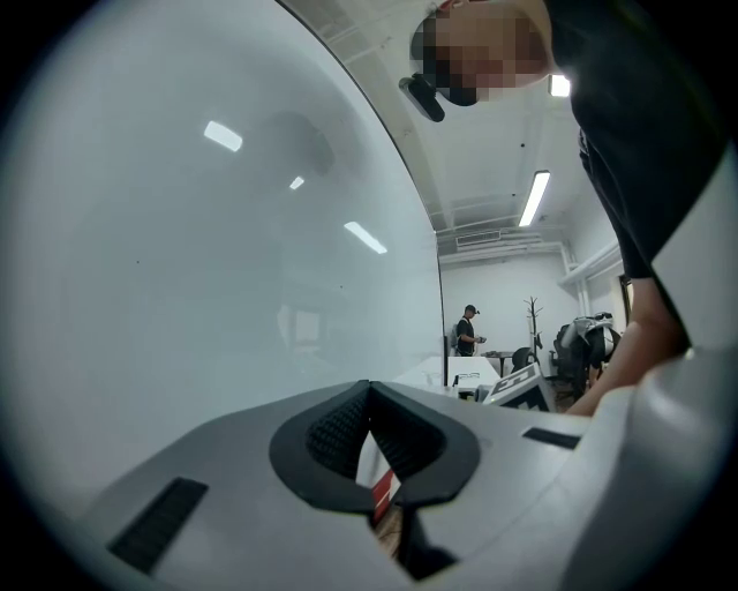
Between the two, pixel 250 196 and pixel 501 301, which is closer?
pixel 250 196

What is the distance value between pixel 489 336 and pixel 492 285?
114.2 centimetres

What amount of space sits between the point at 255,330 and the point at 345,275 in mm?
110

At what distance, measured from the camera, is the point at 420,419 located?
0.231ft

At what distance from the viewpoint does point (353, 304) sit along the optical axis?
0.645 ft

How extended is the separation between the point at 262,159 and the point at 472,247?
13.633ft

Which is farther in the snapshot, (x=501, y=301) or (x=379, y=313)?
(x=501, y=301)

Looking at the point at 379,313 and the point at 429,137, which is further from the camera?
the point at 429,137

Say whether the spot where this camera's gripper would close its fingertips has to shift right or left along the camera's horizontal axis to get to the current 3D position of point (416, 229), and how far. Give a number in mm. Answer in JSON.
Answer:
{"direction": "right", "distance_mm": 141}

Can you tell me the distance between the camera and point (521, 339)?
2.95 m

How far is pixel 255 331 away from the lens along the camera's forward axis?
0.10m

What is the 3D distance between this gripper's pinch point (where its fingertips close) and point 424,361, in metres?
0.41

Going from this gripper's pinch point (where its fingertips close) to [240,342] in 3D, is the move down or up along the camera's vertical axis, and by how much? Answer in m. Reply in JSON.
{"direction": "up", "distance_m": 0.025}

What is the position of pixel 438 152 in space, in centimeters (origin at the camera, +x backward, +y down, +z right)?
(-193.4, -200.1, 97.0)

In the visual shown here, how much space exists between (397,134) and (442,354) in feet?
8.66

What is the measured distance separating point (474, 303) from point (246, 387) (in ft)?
13.90

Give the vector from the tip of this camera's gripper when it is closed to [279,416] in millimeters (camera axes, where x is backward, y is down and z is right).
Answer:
(41, 5, -51)

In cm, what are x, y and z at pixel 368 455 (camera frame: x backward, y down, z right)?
(-19.0, 22.0, -0.1)

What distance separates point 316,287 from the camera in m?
0.15

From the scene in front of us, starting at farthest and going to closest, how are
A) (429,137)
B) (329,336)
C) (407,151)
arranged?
1. (407,151)
2. (429,137)
3. (329,336)

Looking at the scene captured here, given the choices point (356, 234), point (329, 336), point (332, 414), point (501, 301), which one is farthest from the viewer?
point (501, 301)

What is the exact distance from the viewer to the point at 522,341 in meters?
2.93

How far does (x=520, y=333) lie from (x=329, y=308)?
4395 millimetres

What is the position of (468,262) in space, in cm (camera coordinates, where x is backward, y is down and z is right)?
(-380.0, -79.8, 237.9)

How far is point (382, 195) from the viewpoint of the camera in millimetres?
299

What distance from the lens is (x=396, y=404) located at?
82 millimetres

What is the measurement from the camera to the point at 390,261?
30.0 cm
